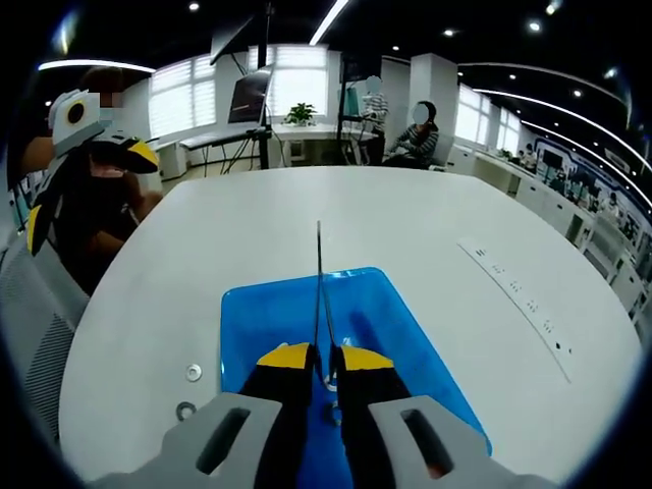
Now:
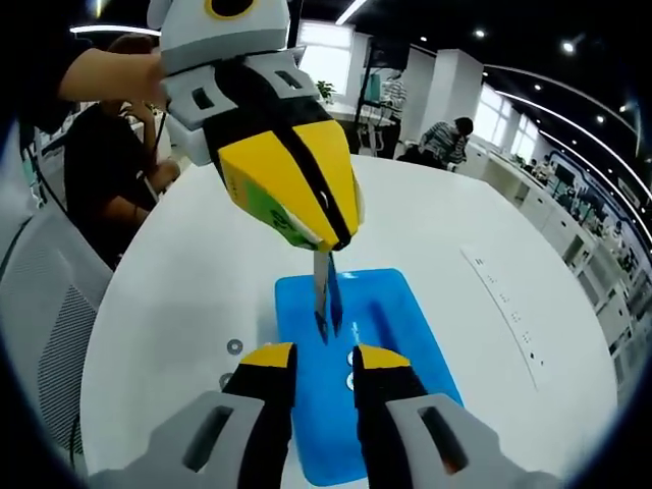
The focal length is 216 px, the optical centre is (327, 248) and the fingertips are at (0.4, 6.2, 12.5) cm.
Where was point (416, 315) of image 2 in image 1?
[403, 314]
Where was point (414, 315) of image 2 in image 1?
[400, 313]
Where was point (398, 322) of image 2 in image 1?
[384, 324]
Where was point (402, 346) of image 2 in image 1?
[387, 347]
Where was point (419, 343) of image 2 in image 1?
[408, 343]
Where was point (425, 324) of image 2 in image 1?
[414, 323]
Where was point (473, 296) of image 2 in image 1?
[478, 290]
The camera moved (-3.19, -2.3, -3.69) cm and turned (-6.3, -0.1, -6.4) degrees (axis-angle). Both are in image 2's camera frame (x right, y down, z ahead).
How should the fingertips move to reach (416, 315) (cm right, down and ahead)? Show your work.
Same point in image 1: (403, 314)
Lens distortion: too large to triangulate
Estimated depth ≈ 17.5 cm
Right of the camera ≈ 7.9 cm
Down from the camera ≈ 6.0 cm
From the fingertips = (right, down, depth) - fingertips = (7.9, 6.0, 17.5) - (0.4, 6.2, 12.5) = (7.5, -0.2, 5.0) cm
Would the fingertips close on that exact spot? no
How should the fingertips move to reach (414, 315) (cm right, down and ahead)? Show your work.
Same point in image 1: (400, 313)
Lens distortion: too large to triangulate
Estimated depth ≈ 17.8 cm
Right of the camera ≈ 7.8 cm
Down from the camera ≈ 6.1 cm
From the fingertips = (right, down, depth) - fingertips = (7.8, 6.1, 17.8) - (0.4, 6.2, 12.5) = (7.4, -0.1, 5.3) cm
Would the fingertips close on that exact spot? no
